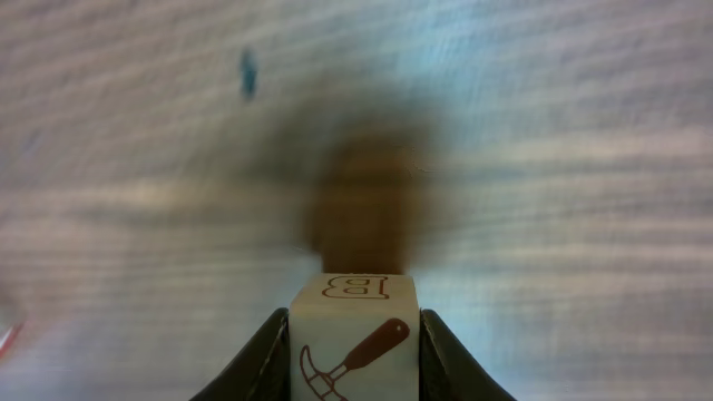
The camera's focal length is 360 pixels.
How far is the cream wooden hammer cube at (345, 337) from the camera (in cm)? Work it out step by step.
True span ~ 2.9 cm
Edge pixels: (290, 337), (418, 337)
Span in the image = 418 - 290 = 128 px
Depth = focal length * true span / span in the image = 360 * 2.9 / 128 = 8.2 cm
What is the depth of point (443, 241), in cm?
11.6
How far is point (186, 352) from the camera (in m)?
0.131
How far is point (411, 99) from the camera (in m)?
0.109
